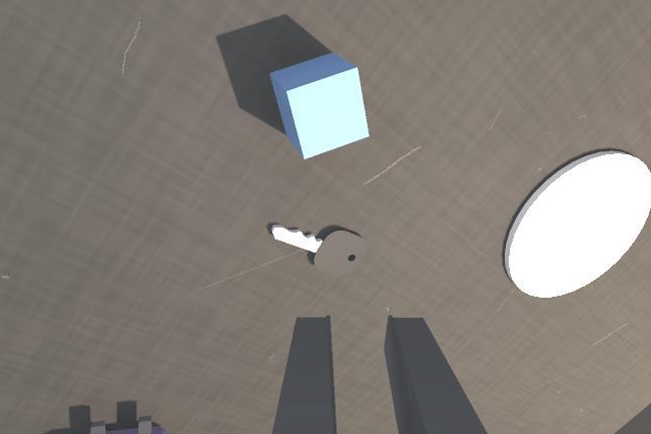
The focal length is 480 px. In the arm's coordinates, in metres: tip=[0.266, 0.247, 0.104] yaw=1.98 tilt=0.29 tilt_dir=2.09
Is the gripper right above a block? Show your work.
Block: pixel (320, 104)
Going straight down, the gripper lands at: (247, 132)
Error right in the picture ≈ 0.022 m
Error up in the picture ≈ 0.016 m
Picture right, in the arm's axes = (cos(yaw), sin(yaw)) = (cos(1.98), sin(1.98)) = (-0.398, 0.917)
Picture up, in the arm's axes = (-sin(yaw), cos(yaw)) = (-0.917, -0.398)
Move = error right · picture right + error up · picture up = 0.022 · (-0.398, 0.917) + 0.016 · (-0.917, -0.398) = (-0.023, 0.014) m
Goal = tip + move = (0.266, 0.247) + (-0.023, 0.014) = (0.243, 0.261) m
Length of the move = √((-0.023)² + 0.014²) = 0.027 m
Lined up (within 0.02 m)? 0.027 ≥ 0.02, so no
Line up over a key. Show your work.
Key: pixel (327, 248)
Going straight down, the gripper lands at: (247, 132)
Error right in the picture ≈ 0.034 m
Error up in the picture ≈ -0.059 m
Picture right, in the arm's axes = (cos(yaw), sin(yaw)) = (cos(1.98), sin(1.98)) = (-0.398, 0.917)
Picture up, in the arm's axes = (-sin(yaw), cos(yaw)) = (-0.917, -0.398)
Move = error right · picture right + error up · picture up = 0.034 · (-0.398, 0.917) + (-0.059) · (-0.917, -0.398) = (0.041, 0.055) m
Goal = tip + move = (0.266, 0.247) + (0.041, 0.055) = (0.307, 0.302) m
Length of the move = √(0.041² + 0.055²) = 0.069 m
Lined up already (within 0.02 m)? 0.069 ≥ 0.02, so no
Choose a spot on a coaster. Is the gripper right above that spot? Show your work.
Coaster: pixel (578, 224)
Going straight down, the gripper lands at: (247, 132)
Error right in the picture ≈ 0.184 m
Error up in the picture ≈ -0.071 m
Picture right, in the arm's axes = (cos(yaw), sin(yaw)) = (cos(1.98), sin(1.98)) = (-0.398, 0.917)
Picture up, in the arm's axes = (-sin(yaw), cos(yaw)) = (-0.917, -0.398)
Move = error right · picture right + error up · picture up = 0.184 · (-0.398, 0.917) + (-0.071) · (-0.917, -0.398) = (-0.008, 0.197) m
Goal = tip + move = (0.266, 0.247) + (-0.008, 0.197) = (0.258, 0.444) m
Length of the move = √((-0.008)² + 0.197²) = 0.197 m
Lined up (within 0.02 m)? 0.197 ≥ 0.02, so no
